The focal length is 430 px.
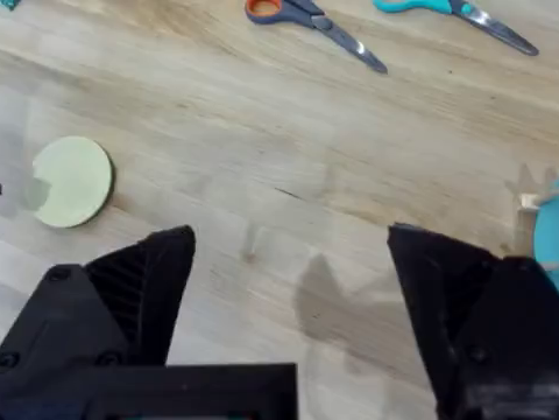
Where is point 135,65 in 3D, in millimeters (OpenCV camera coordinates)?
(-186, -186, 552)

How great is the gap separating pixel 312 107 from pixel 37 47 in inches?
15.52

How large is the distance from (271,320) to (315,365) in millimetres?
65

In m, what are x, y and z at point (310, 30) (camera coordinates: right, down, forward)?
(0.038, -0.218, 0.514)

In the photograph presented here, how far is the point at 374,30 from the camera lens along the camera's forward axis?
0.50 metres

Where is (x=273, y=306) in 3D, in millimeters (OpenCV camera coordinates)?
(-7, 104, 464)

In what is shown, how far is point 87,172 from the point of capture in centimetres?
53.0

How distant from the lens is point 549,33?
1.507ft

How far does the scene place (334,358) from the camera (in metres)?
0.44

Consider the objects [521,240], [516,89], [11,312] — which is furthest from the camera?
[11,312]

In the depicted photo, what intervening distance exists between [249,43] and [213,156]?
0.492ft

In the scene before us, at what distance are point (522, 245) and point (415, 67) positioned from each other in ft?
0.74

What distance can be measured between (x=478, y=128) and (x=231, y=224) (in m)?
0.29

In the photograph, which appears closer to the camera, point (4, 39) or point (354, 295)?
point (354, 295)

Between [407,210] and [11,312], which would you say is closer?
[407,210]

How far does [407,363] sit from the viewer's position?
0.43 metres

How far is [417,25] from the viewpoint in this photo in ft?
1.61

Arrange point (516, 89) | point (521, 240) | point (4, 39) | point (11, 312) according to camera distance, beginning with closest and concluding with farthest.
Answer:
point (521, 240) < point (516, 89) < point (11, 312) < point (4, 39)

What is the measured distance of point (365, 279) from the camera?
0.45 m

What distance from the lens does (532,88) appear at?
1.485 ft

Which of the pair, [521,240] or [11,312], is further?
[11,312]

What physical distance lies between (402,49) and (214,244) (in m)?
0.31

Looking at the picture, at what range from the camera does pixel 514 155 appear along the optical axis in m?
0.44
